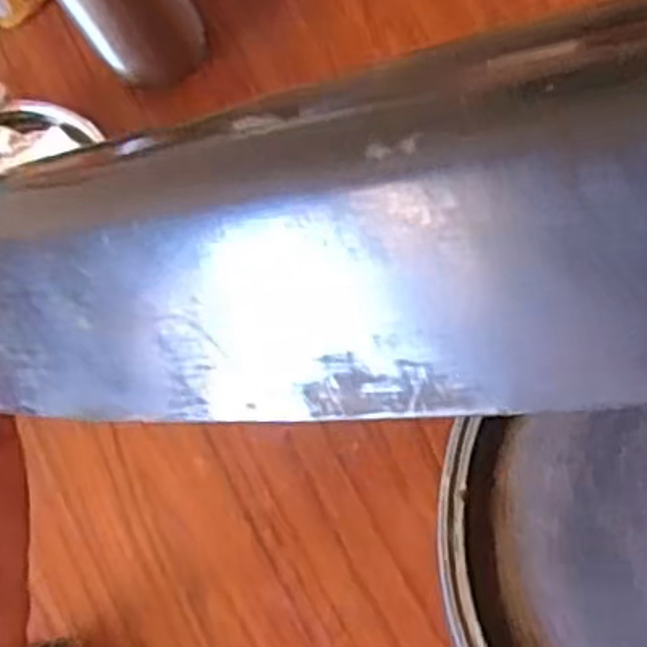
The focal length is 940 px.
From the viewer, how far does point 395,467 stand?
530mm

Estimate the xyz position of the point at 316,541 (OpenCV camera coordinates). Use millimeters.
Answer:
(-4, 125, 531)

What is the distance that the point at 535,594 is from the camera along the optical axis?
0.463m

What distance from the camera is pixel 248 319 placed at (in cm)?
19.8

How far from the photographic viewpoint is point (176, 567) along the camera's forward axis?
542mm

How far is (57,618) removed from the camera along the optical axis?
1.764 ft

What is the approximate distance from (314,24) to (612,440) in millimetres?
315

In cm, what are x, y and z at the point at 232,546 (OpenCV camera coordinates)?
(-5.1, 12.8, 53.7)

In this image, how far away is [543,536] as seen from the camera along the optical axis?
47.1cm

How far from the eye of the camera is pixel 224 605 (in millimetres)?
531

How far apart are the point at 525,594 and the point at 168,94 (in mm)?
362

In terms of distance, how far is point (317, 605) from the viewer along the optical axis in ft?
1.719

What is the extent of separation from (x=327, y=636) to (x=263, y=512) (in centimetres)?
7.9

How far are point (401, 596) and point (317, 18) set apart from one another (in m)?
0.354

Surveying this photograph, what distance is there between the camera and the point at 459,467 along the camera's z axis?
480 millimetres

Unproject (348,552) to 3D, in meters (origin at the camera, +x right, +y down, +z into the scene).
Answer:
(0.015, 0.131, 0.528)

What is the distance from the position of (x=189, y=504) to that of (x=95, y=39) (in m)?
0.266
